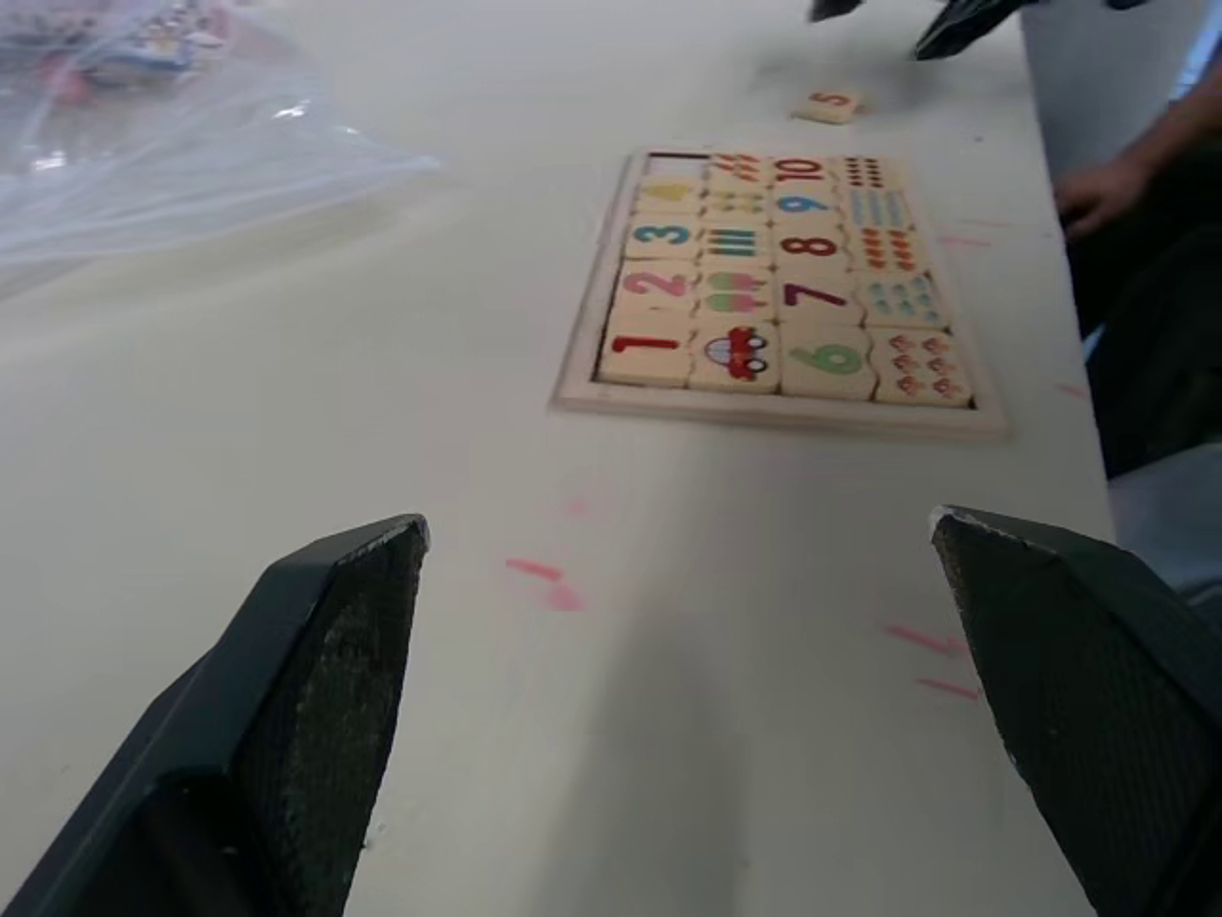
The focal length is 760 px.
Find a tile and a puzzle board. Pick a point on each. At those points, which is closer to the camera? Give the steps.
Tile: pixel (825, 358), depth ≈ 23.4 cm
Puzzle board: pixel (770, 287), depth ≈ 26.6 cm
Comparison: 23.4 < 26.6
Closer to the camera: tile
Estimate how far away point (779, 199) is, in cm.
31.7
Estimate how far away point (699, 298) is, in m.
0.261
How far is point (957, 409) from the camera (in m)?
0.221
